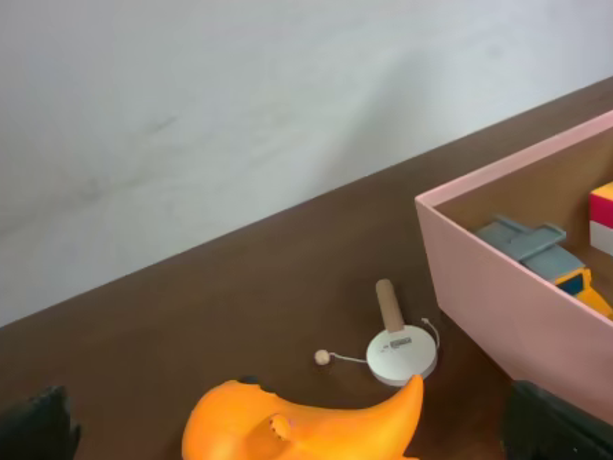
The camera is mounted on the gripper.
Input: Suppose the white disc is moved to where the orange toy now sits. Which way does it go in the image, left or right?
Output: Left.
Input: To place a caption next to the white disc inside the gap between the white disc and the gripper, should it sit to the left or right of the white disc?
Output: Left.
